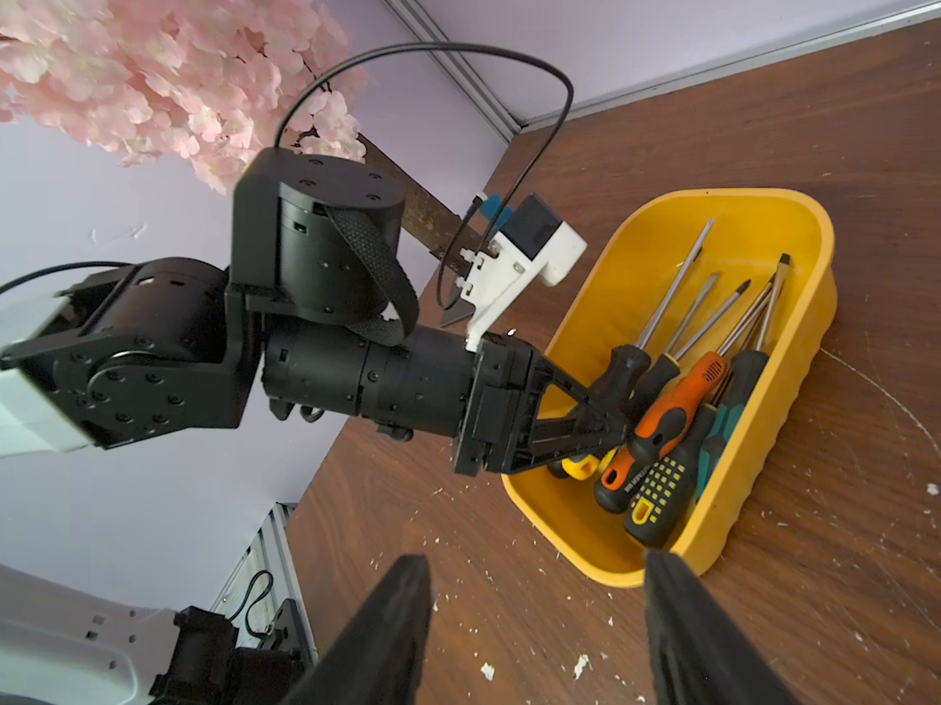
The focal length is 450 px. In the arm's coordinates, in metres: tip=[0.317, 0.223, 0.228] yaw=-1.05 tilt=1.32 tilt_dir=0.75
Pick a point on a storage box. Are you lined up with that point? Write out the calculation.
Storage box: at (770, 224)
Spot straight below the gripper: (818, 699)
Offset right in the picture: about 0.082 m (measured in the arm's xy plane; from this camera angle, the point appears left of the landing spot)
Offset up in the picture: about 0.233 m
Picture right, in the arm's axes = (cos(yaw), sin(yaw)) = (cos(-1.05), sin(-1.05)) = (0.498, -0.867)
Picture up, in the arm's axes = (-sin(yaw), cos(yaw)) = (0.867, 0.498)
Move = offset right * picture right + offset up * picture up = 0.082 * (0.498, -0.867) + 0.233 * (0.867, 0.498) = (0.243, 0.045) m
Goal = tip + move = (0.317, 0.223) + (0.243, 0.045) = (0.560, 0.268) m
Length of the move = sqrt(0.243^2 + 0.045^2) = 0.247 m
Lined up (within 0.02 m)? 0.247 >= 0.02, so no
